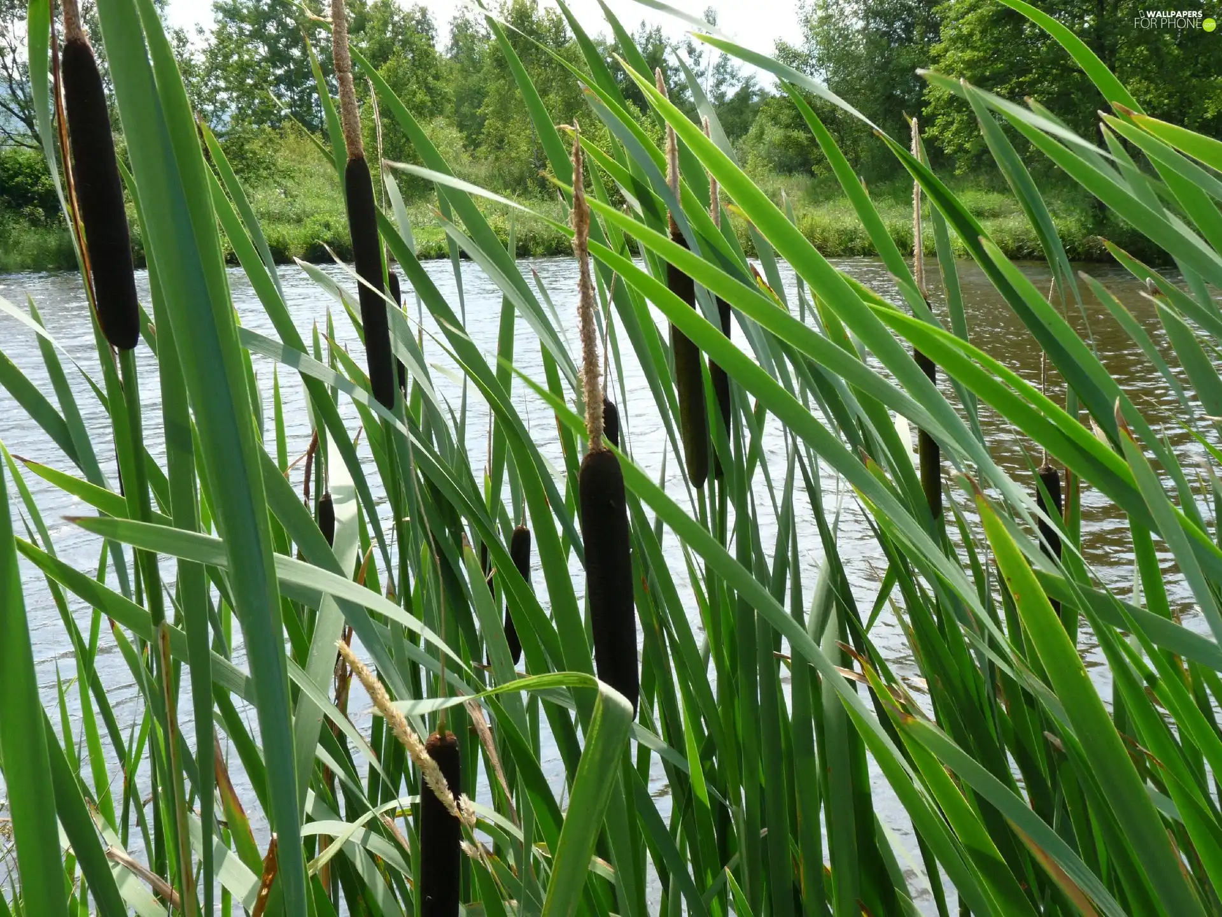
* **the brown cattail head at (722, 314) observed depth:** 1185 mm
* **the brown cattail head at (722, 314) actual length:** 290 mm
